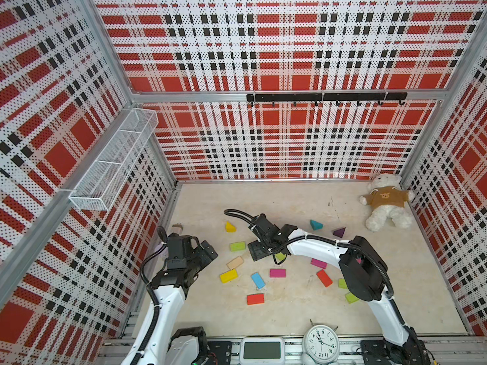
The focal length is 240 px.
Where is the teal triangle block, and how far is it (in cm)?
(316, 225), 104.7 cm
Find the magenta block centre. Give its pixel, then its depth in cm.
(273, 273), 91.9 cm
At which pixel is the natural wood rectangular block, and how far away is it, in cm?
(235, 263), 94.7 cm
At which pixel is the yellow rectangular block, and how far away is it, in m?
(228, 275), 0.914 m
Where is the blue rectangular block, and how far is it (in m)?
(259, 281), 0.903 m
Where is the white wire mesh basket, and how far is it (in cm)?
(96, 191), 69.3 cm
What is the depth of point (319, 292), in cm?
87.8
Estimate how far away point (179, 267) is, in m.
0.630
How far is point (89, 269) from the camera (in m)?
0.723
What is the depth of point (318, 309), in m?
0.852
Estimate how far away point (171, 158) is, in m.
1.165
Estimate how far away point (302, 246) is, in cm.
63.1
